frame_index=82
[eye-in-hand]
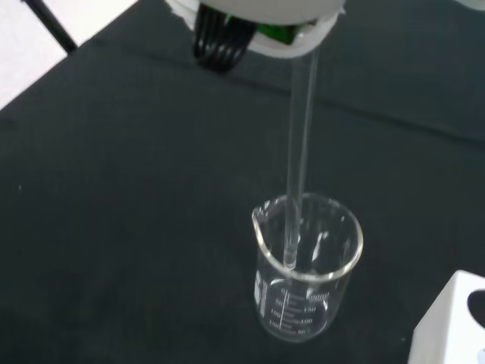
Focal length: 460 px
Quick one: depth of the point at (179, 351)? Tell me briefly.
Depth: 34.0 cm.
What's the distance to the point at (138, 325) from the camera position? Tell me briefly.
Looks like 35.3 cm.
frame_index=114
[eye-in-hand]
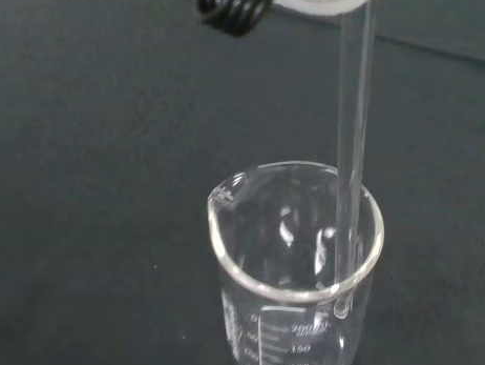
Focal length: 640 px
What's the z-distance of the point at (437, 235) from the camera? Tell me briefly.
About 36.1 cm.
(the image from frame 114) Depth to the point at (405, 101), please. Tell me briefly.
I'd say 43.7 cm.
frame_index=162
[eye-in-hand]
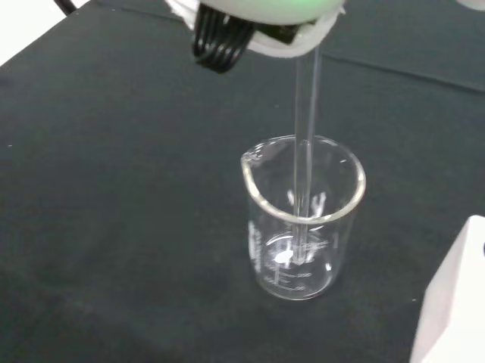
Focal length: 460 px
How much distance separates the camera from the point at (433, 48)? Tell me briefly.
Close to 51.6 cm.
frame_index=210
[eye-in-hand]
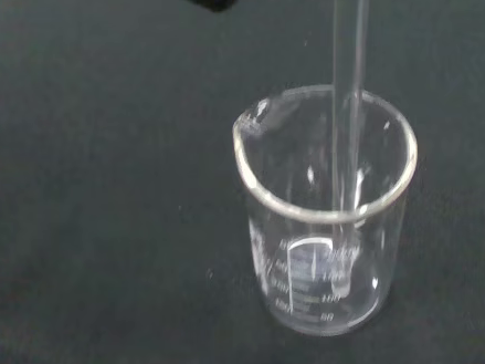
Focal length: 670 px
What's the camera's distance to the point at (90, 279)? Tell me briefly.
The depth is 34.0 cm.
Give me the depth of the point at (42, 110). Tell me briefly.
42.1 cm.
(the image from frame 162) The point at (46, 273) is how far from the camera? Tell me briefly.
It's about 33.6 cm away.
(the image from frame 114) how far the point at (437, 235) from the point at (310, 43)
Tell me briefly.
Somewhere around 19.2 cm.
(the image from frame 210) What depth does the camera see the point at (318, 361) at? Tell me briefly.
The point at (318, 361) sits about 30.2 cm away.
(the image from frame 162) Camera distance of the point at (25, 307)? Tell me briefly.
About 31.9 cm from the camera.
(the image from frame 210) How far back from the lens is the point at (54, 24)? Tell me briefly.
About 47.5 cm from the camera.
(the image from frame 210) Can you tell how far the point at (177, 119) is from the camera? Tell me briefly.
40.7 cm or so.
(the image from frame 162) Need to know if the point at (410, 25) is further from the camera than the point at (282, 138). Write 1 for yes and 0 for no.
1
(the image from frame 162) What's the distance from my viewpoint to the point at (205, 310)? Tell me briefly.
It's roughly 31.6 cm from the lens.
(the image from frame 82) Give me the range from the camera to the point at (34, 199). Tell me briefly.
The depth is 43.4 cm.
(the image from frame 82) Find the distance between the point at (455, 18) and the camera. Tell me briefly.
Its depth is about 67.9 cm.
